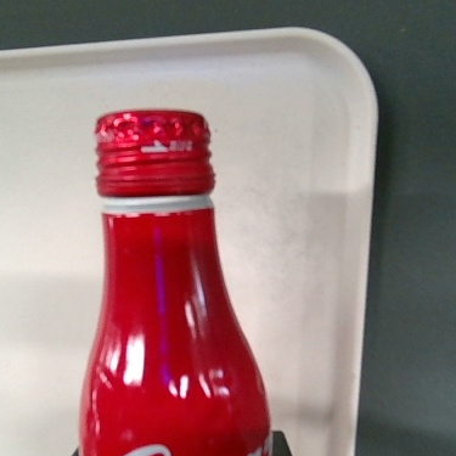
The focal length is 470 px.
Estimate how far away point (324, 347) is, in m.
0.20
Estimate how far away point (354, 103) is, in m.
0.18
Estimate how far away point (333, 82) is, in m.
0.19
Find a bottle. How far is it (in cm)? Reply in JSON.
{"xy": [175, 438], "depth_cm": 9.9}
